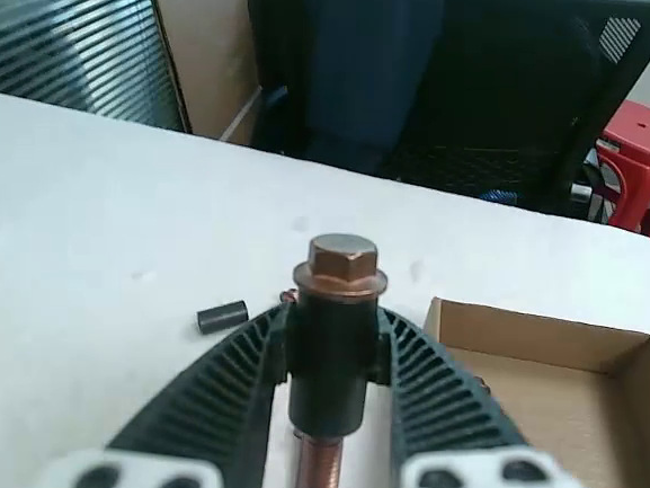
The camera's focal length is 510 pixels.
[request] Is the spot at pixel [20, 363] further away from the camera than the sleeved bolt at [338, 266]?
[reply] Yep
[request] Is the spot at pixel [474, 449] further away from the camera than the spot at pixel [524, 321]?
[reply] Nope
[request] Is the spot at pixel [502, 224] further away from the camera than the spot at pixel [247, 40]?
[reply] Nope
